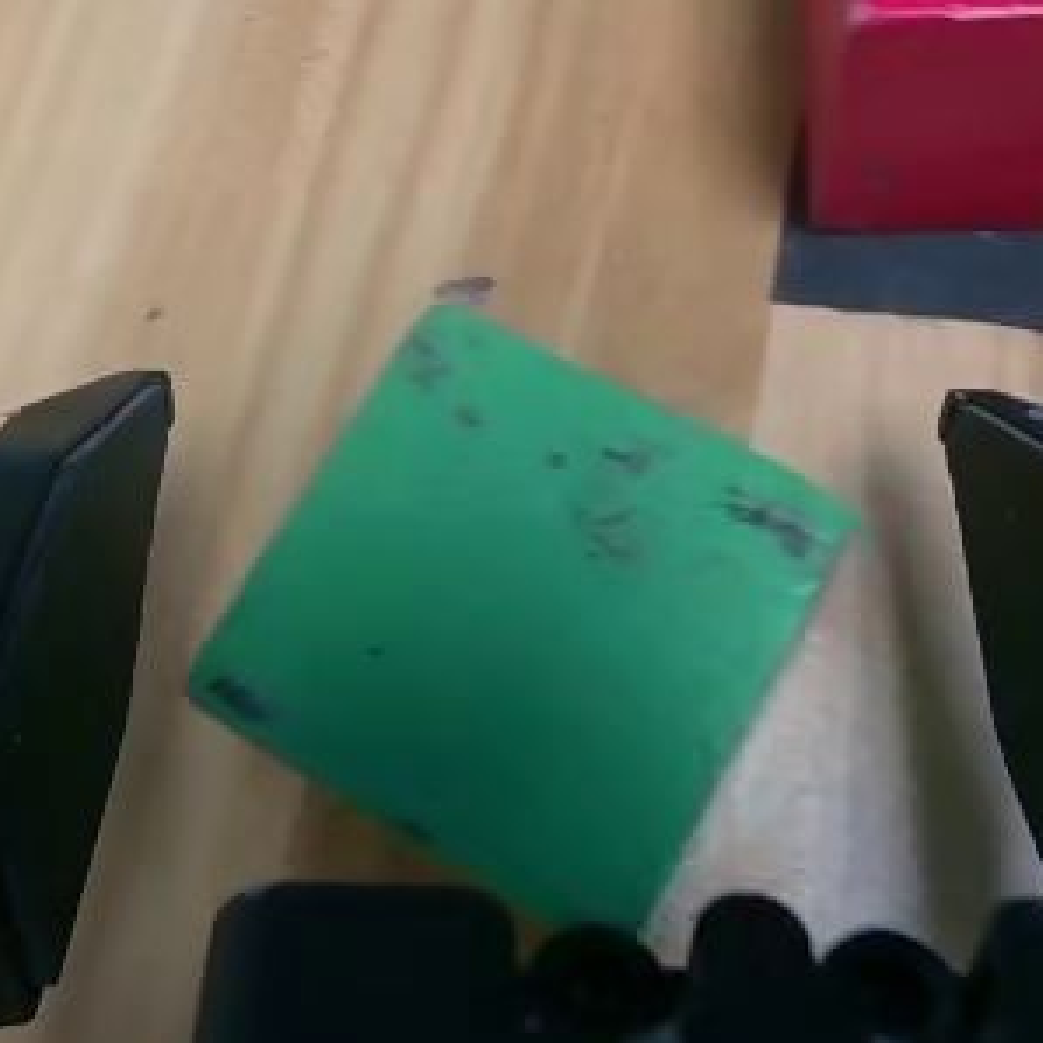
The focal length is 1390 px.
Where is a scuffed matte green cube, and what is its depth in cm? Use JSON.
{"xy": [519, 621], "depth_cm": 10.7}
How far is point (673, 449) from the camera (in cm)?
11.0
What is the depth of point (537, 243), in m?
0.167
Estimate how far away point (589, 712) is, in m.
0.104
